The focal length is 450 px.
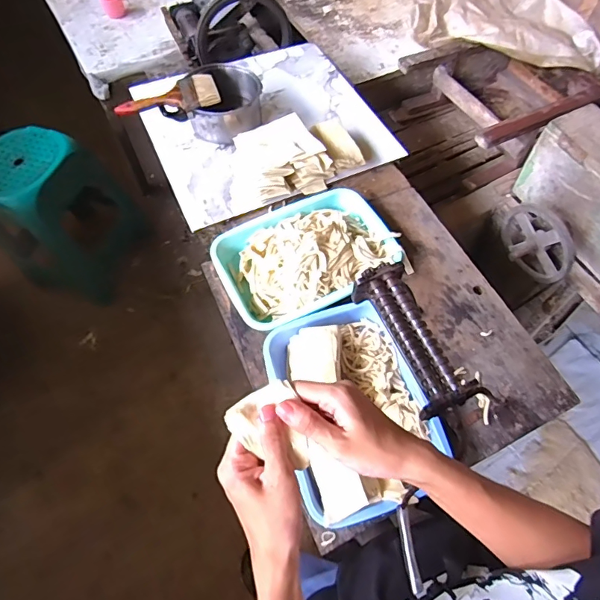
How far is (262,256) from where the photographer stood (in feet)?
2.67

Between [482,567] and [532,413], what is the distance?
0.29 m

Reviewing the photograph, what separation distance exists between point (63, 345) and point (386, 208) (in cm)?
130.3

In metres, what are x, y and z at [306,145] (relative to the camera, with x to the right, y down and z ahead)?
(0.015, -0.305, 0.869)

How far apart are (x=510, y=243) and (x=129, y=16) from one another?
160.3cm

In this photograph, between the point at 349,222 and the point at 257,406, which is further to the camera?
the point at 349,222

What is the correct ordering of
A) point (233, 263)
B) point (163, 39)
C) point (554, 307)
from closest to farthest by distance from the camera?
point (233, 263) < point (554, 307) < point (163, 39)

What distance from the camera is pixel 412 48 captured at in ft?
4.89

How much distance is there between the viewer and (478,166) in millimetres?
1539

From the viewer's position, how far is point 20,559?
134.8cm

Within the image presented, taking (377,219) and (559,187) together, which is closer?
(377,219)

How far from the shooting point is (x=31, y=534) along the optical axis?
137.3 cm

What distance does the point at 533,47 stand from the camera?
1348 mm

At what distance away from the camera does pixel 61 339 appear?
169.0 centimetres

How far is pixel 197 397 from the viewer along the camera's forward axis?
5.192ft

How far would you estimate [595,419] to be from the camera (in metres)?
1.44

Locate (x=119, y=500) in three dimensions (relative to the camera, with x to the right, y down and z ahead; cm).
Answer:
(-52.2, 58.7, 140.2)

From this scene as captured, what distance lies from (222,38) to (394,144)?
1.918 ft

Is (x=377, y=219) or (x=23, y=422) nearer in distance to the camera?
(x=377, y=219)

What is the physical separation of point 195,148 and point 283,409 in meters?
0.80

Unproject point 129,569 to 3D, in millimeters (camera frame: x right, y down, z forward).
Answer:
(-472, 759, 1347)

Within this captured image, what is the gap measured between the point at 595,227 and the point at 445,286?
428 millimetres

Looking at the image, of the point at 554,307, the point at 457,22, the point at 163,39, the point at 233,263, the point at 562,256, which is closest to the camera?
the point at 233,263
